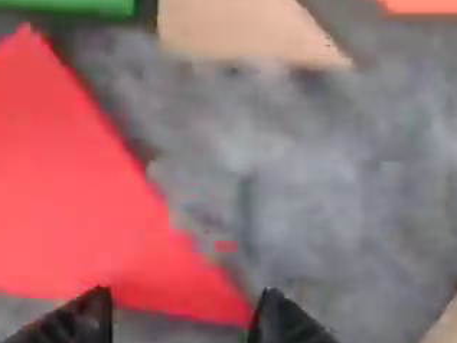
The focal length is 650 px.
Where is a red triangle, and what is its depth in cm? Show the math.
Pixel: (6, 188)
Edges: (9, 293), (43, 40)
Apparent size = √((43 − 9)² + (293 − 40)²) = 255 px
Real size ≈ 4.6 cm
Depth = focal length × real size / apparent size = 650 × 4.6 / 255 = 11.7 cm
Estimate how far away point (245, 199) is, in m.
0.12
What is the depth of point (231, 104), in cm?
12.2
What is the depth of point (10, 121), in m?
0.12
